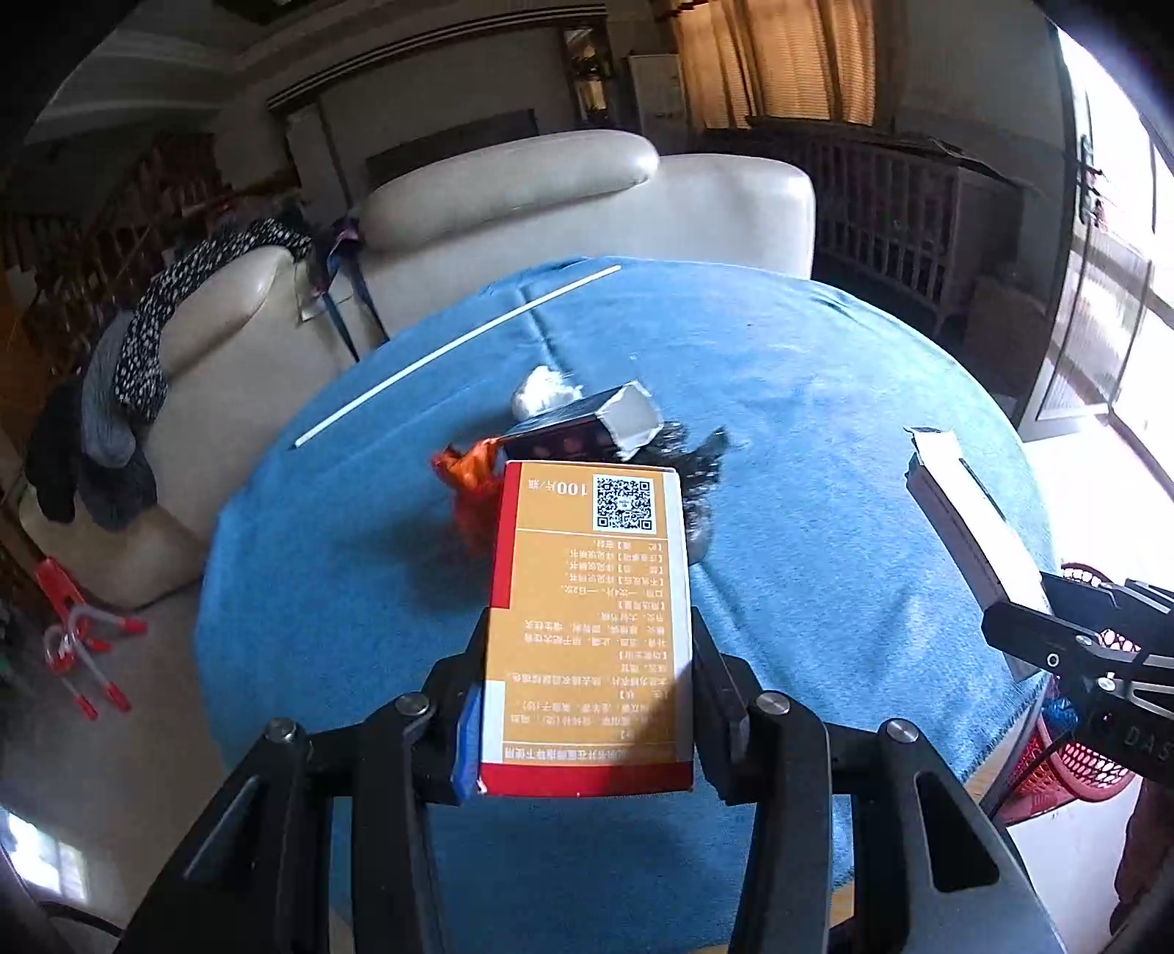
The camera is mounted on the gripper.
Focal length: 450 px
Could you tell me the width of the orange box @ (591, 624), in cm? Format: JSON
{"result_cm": 5}
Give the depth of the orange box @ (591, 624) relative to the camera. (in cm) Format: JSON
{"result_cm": 10}
